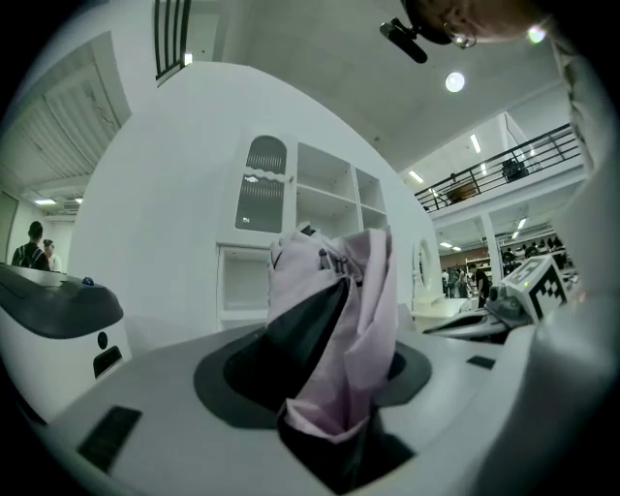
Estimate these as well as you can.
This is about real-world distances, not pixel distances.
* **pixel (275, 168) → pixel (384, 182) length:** 53 inches
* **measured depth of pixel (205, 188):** 27 inches
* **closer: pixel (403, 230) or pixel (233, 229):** Pixel (233, 229)
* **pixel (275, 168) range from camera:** 24 inches
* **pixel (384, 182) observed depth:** 57 inches
